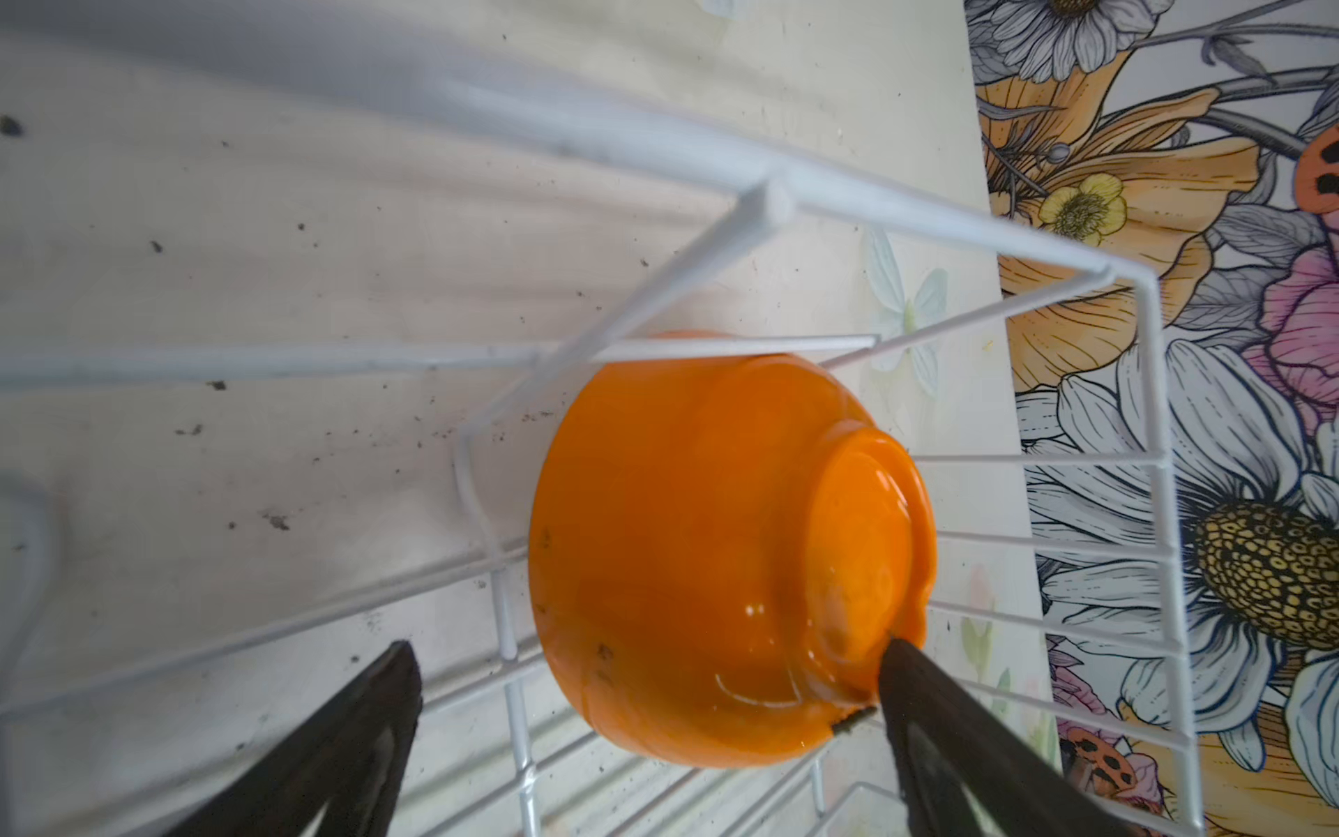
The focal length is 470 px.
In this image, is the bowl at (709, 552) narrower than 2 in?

no

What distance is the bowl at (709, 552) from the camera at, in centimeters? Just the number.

9.1

